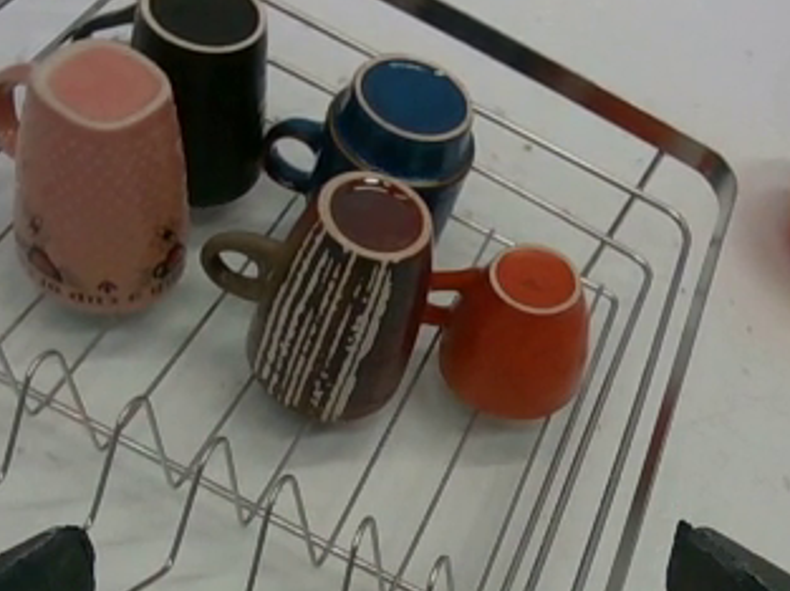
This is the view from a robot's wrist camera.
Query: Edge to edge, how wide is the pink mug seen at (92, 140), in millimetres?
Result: 62 millimetres.
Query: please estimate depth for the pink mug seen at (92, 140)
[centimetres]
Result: 33.0 centimetres.
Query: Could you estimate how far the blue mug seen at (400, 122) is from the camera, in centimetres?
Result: 38.2 centimetres.
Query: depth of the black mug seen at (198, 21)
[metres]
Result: 0.380 metres.
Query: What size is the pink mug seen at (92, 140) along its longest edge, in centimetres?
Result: 10.0 centimetres.
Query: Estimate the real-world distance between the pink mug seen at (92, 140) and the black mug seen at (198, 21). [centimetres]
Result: 8.3 centimetres.
